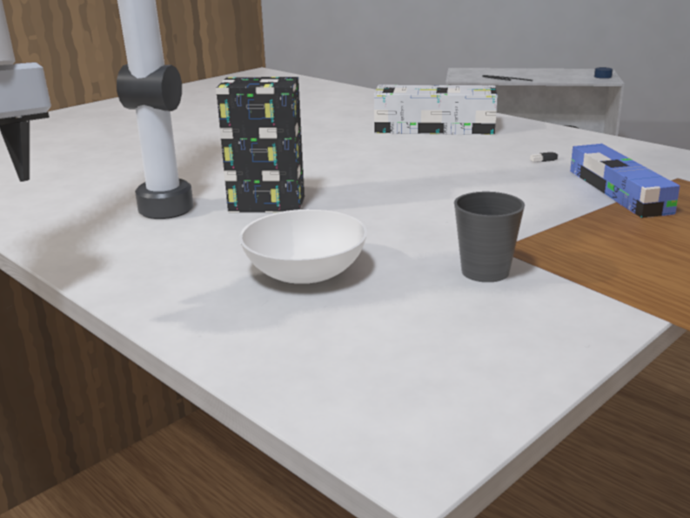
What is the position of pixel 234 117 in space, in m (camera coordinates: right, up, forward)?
(-0.139, 0.178, 0.973)

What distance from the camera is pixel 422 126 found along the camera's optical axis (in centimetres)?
133.7

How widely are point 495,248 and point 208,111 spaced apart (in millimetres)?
888

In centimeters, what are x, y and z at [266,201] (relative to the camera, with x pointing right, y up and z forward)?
(-10.3, 7.6, 101.9)

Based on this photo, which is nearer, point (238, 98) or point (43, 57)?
point (238, 98)

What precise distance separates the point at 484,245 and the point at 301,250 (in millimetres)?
216

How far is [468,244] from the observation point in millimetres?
812

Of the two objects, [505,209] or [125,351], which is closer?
[125,351]

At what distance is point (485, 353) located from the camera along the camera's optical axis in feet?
2.295

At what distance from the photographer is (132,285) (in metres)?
0.843

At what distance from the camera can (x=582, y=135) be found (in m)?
1.313

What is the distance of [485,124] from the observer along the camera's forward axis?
1320 millimetres

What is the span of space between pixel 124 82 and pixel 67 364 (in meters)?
0.992

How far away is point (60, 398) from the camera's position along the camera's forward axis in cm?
176.8

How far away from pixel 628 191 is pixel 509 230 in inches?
11.19

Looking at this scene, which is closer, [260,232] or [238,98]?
[260,232]

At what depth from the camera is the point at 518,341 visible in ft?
2.352
